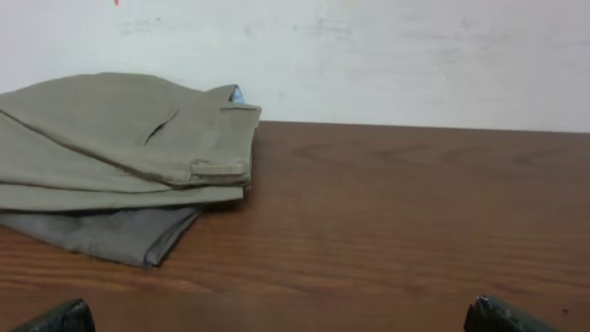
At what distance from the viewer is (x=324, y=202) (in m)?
0.43

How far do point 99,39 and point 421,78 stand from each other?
453 millimetres

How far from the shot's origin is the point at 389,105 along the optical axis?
23.73 inches

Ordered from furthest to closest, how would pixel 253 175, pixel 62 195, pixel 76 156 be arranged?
1. pixel 253 175
2. pixel 76 156
3. pixel 62 195

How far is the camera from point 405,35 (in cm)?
55.3

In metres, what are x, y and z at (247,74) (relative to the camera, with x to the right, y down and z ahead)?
(-0.068, -0.129, 0.562)

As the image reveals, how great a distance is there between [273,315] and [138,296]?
107mm

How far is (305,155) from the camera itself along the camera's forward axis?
20.49 inches

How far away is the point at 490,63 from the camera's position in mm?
582

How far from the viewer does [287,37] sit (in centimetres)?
54.1

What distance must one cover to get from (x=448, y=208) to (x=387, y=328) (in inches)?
7.52

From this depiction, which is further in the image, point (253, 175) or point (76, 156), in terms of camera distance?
point (253, 175)

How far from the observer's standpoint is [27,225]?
13.20 inches

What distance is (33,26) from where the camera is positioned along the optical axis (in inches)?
20.17

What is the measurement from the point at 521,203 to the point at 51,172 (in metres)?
0.49

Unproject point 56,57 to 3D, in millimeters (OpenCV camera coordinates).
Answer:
(-329, -149, 534)

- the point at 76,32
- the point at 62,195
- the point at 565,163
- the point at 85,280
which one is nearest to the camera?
the point at 85,280

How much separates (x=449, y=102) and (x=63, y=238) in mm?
538

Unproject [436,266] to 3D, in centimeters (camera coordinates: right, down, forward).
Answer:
(12.6, 9.1, 35.5)

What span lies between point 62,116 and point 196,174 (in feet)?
0.58

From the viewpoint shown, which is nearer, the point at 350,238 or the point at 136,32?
the point at 350,238

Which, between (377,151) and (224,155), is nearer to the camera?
(224,155)

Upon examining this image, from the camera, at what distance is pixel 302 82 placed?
0.57 metres
